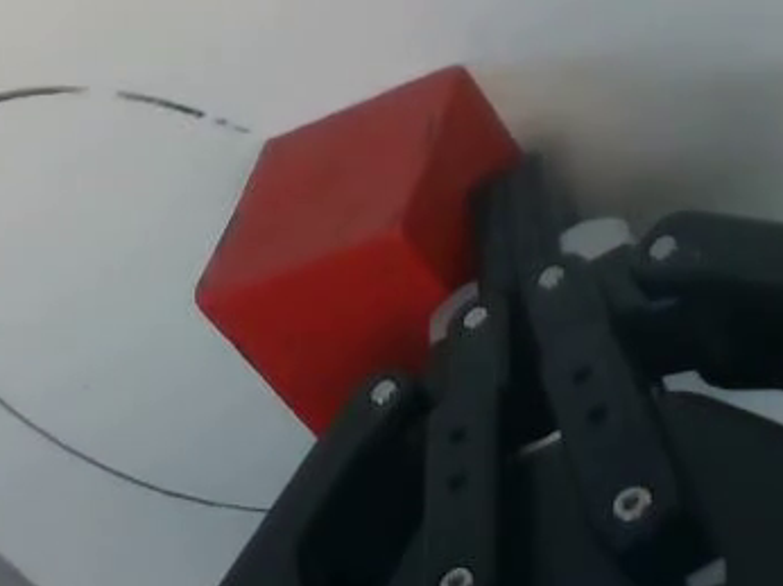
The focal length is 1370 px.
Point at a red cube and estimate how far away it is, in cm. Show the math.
Pixel: (345, 245)
Opposite edges: (272, 386), (446, 69)
Size in pixels = √((446 - 272)² + (386 - 69)²) = 362 px
Real size ≈ 6.8 cm
Depth = focal length · real size / size in pixels = 1370 · 6.8 / 362 = 25.7 cm
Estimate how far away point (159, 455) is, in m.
0.394
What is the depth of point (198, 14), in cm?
26.7
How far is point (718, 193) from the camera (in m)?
0.269
